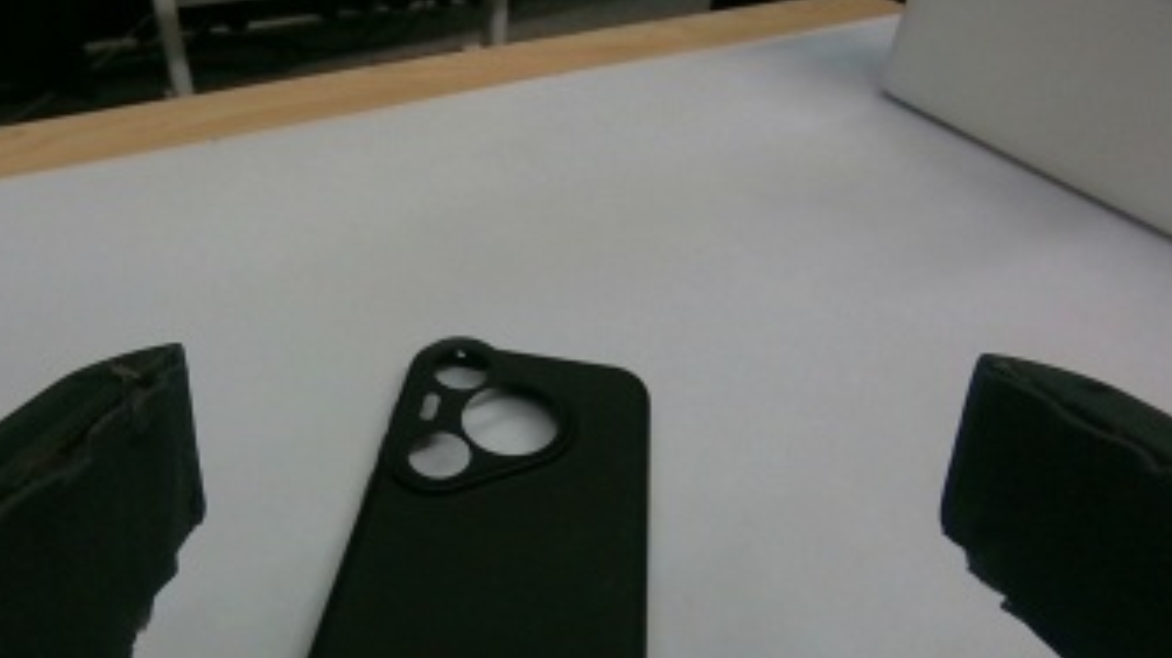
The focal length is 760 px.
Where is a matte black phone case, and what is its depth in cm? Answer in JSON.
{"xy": [477, 656], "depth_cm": 17.4}
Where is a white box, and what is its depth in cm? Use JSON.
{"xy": [1068, 33], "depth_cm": 35.4}
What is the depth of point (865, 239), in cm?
33.5
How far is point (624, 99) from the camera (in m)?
0.42
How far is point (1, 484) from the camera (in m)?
0.06
